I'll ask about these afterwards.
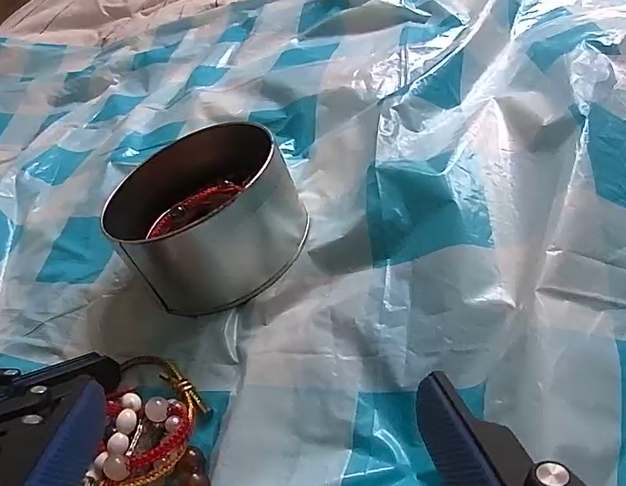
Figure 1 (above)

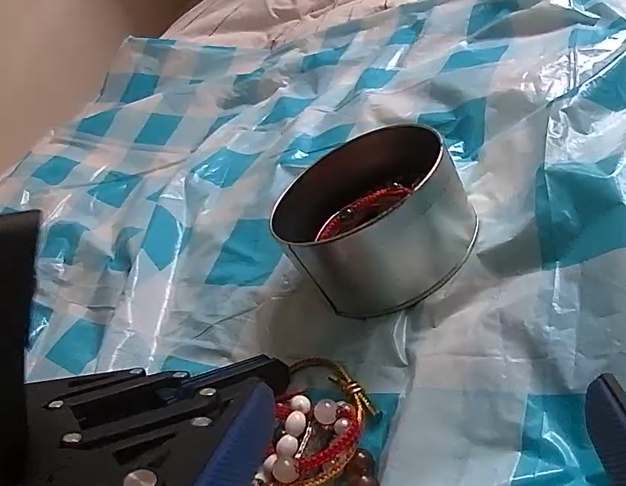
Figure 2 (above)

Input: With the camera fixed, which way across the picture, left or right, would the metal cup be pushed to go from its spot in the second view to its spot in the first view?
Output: left
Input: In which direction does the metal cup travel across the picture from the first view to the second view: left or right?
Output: right
